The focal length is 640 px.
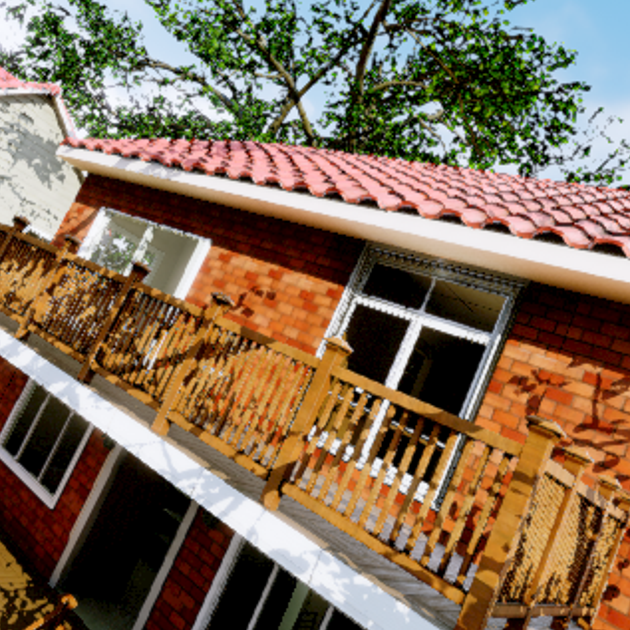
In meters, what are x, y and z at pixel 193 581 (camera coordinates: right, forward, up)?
(-1.43, 7.54, -2.99)

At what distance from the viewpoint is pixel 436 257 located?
729cm

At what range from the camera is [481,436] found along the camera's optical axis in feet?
11.4

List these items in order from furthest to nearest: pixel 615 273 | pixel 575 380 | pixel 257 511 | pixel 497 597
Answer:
1. pixel 575 380
2. pixel 615 273
3. pixel 257 511
4. pixel 497 597

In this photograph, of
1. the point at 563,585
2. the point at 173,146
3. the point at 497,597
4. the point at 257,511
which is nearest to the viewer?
the point at 497,597

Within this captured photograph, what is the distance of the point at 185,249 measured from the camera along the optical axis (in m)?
13.8

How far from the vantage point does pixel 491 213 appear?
699 centimetres

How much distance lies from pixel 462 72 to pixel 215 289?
14.0m

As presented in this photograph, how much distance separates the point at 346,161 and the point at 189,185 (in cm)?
355

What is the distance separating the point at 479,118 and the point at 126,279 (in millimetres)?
16835

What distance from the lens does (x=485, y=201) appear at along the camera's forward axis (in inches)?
314

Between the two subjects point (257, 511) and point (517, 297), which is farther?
point (517, 297)

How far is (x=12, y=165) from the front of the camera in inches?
717

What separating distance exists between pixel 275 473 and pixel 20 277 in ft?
12.6

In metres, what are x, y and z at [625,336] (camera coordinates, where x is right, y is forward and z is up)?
(2.76, 6.13, -0.15)

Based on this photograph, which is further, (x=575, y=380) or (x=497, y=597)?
(x=575, y=380)

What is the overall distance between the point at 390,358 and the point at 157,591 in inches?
163

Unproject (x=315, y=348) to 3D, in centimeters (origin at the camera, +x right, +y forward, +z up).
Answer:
(-4, 774, -36)

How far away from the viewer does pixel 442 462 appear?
3562mm

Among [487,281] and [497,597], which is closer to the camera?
[497,597]

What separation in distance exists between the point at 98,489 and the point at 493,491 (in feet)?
22.0

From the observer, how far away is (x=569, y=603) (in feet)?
15.7

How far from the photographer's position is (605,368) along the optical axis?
613cm
